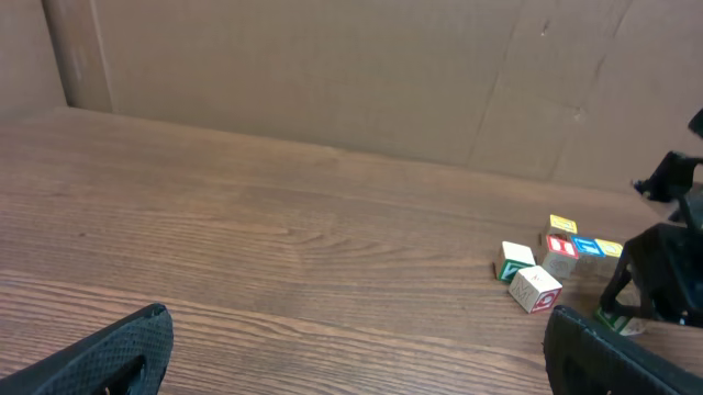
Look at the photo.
How far left or right should I steer the arm to line up with the block @ (x=535, y=286) in mm? No need to be exact. Tell me briefly.
Answer:
Probably 170 mm right.
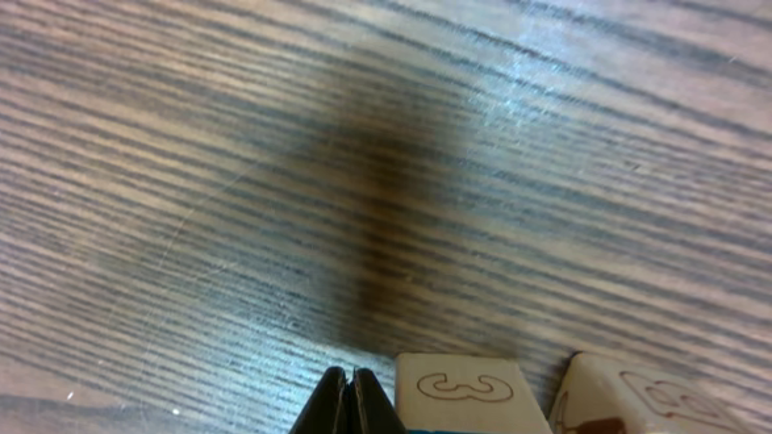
How far left or right should I steer the arm to line up with the block @ (x=638, y=422) in mm? No need to be exact. Tell me briefly.
Answer:
Probably 53 mm right.
